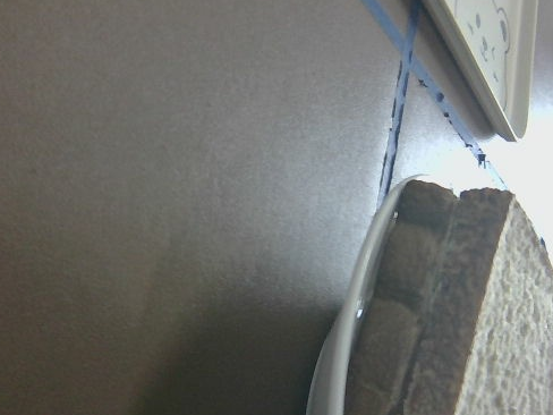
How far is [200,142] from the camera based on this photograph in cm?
15.7

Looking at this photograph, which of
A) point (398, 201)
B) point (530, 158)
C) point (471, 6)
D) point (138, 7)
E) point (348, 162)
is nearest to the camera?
point (138, 7)

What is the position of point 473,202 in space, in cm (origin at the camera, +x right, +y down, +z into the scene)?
(7.0, -0.2, 18.7)

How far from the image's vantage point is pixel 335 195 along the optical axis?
0.701 ft

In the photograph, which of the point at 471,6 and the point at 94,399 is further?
the point at 471,6

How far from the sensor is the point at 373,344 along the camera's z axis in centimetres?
17.0

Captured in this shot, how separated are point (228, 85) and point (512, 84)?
33.2 centimetres

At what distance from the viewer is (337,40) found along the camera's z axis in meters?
0.22

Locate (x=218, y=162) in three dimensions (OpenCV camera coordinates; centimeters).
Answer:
(-1.8, -1.4, 16.2)

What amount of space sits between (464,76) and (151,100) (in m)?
0.25

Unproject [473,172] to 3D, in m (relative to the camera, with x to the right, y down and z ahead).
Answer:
(0.131, -0.023, 0.348)

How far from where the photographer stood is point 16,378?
0.11m

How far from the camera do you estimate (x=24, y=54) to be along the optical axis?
0.12 meters

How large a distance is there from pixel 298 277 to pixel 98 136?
91 mm

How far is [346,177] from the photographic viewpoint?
220 millimetres

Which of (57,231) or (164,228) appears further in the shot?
(164,228)

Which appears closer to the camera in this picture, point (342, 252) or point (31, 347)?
point (31, 347)

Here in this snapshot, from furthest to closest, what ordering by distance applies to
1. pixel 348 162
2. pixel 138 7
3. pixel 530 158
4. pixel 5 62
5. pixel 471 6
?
1. pixel 530 158
2. pixel 471 6
3. pixel 348 162
4. pixel 138 7
5. pixel 5 62

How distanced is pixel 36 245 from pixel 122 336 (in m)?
0.03

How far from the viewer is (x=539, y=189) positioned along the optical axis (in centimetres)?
50.3

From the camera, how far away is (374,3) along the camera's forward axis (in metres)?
0.25

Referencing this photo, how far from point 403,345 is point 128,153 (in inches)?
3.98

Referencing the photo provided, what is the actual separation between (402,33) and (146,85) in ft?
0.56
